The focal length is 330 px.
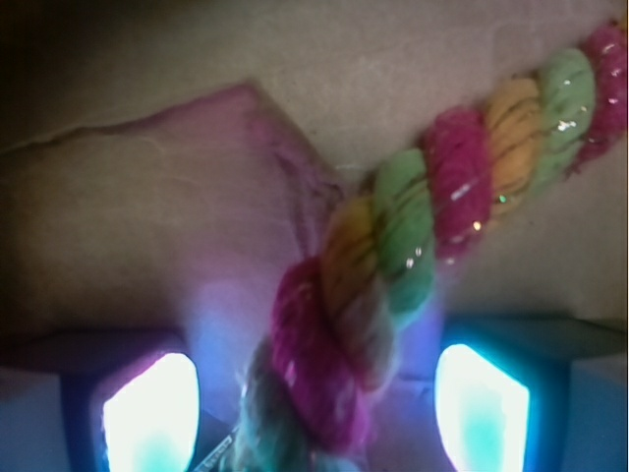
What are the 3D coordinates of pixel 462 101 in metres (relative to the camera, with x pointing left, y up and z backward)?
(-0.035, 0.030, -0.068)

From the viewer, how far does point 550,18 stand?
0.063m

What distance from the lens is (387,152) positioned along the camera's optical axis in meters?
0.070

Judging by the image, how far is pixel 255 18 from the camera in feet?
0.206

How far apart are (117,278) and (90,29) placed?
54 millimetres

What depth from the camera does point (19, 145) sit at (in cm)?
6.7

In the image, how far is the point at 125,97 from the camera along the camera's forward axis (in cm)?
6.6

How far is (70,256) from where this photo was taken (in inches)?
2.83

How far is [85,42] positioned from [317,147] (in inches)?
2.12

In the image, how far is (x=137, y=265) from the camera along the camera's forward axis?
7.3cm

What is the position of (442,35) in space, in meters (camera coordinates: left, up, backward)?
(-0.030, 0.043, -0.065)

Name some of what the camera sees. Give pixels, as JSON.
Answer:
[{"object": "multicolored rope", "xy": [413, 226]}]

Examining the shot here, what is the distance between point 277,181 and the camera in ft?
0.237

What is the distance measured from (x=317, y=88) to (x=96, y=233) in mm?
58

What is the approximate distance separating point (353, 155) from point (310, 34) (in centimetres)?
2.6
